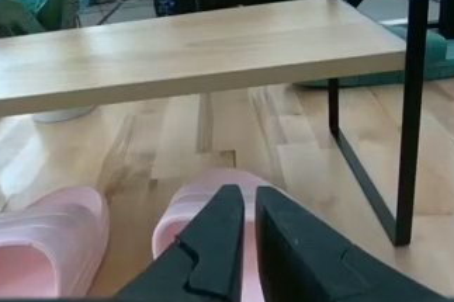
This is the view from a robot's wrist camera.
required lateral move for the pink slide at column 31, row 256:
Left
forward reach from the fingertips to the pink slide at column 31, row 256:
20 centimetres
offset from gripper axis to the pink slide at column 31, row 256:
Left: 15 centimetres, then down: 16 centimetres
